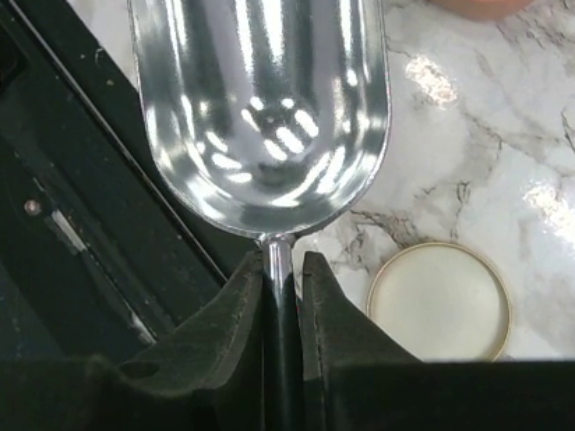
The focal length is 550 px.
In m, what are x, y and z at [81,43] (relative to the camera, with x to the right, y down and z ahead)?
(-0.149, -0.124, 0.396)

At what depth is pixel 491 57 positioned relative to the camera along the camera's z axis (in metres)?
0.324

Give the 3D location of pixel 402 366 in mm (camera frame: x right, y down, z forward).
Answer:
(7, 9, 34)

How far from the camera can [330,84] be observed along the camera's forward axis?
0.129m

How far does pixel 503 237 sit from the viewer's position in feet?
1.074

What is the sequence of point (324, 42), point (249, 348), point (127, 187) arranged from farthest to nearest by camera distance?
point (127, 187)
point (324, 42)
point (249, 348)

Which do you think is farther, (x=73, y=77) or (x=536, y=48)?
(x=73, y=77)

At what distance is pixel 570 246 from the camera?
0.318 m

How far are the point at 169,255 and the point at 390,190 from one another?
0.158 m

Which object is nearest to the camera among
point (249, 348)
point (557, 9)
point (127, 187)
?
point (249, 348)

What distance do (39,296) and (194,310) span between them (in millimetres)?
120

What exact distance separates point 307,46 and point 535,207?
244mm

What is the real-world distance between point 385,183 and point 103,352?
230mm

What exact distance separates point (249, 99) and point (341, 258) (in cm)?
23.6

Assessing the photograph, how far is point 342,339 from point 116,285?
33.4cm

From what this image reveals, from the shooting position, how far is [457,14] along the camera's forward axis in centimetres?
32.8

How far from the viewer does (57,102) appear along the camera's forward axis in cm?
40.1

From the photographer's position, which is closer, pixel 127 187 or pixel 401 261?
pixel 401 261

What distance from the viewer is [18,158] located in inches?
16.04

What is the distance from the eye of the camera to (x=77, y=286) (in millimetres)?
399

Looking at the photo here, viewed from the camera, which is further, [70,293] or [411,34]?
[70,293]

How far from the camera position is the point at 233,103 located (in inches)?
5.00

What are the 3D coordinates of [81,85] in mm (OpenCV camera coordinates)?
(-149, -94, 398)
